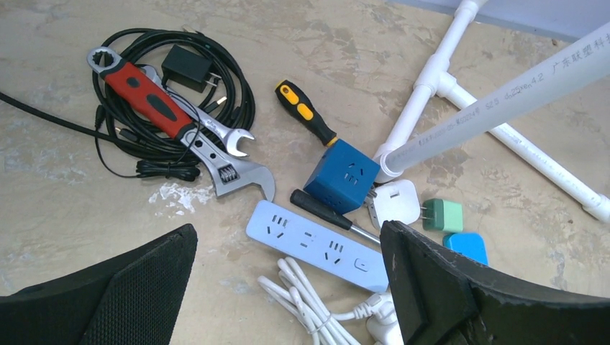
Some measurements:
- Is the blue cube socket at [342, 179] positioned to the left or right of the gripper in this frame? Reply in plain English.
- The blue cube socket at [342, 179] is positioned to the gripper's right.
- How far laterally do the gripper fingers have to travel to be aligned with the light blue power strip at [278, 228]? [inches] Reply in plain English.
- The left/right gap between the gripper fingers and the light blue power strip at [278, 228] measures 1.0 inches to the left.
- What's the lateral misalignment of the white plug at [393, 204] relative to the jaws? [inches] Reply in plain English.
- Measured sideways from the fingers, the position of the white plug at [393, 204] is 4.4 inches to the right.
